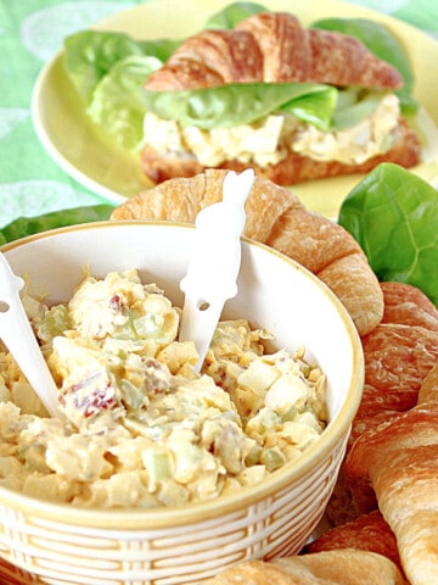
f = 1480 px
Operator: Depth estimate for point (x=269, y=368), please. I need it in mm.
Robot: roughly 458 millimeters
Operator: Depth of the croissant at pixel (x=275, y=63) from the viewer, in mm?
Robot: roughly 728 millimeters
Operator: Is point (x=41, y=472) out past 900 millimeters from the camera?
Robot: nope
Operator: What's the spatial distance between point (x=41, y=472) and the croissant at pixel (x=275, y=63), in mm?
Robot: roughly 353 millimeters
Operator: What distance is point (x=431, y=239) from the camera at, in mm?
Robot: roughly 567 millimeters
